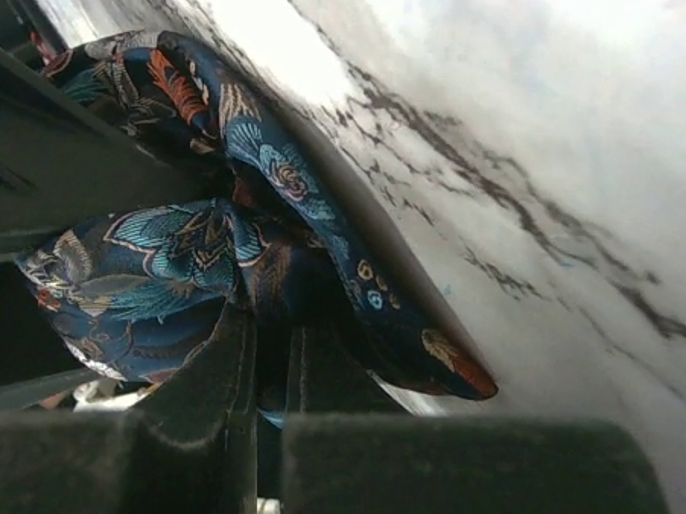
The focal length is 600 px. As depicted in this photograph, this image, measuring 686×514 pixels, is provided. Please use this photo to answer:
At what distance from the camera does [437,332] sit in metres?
0.10

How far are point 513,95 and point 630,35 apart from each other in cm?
1.4

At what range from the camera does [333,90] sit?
8.3cm

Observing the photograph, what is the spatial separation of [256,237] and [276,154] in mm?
20

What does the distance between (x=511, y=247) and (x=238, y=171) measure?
0.224 ft

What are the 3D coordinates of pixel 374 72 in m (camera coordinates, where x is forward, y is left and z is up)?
(0.071, -0.004, 0.022)

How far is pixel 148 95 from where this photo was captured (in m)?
0.14

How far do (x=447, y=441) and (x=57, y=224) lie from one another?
118 mm

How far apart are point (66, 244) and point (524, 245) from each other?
0.10 metres

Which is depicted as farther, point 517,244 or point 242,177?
point 242,177

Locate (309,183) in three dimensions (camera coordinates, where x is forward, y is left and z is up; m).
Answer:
(0.102, 0.006, 0.013)

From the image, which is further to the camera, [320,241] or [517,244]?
[320,241]

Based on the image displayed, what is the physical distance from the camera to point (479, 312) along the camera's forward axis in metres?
0.09

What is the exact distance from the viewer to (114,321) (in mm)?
130

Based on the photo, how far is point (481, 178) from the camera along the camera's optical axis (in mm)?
65

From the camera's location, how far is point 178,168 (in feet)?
0.44

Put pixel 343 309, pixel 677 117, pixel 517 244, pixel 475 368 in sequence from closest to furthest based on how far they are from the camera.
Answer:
pixel 677 117, pixel 517 244, pixel 475 368, pixel 343 309

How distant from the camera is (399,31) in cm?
6.1

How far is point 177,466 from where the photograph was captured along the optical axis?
0.04m

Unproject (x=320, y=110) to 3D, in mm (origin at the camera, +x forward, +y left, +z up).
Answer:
(92, 4, 23)

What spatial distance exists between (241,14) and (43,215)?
6.7 centimetres

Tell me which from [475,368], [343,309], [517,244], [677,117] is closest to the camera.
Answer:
[677,117]
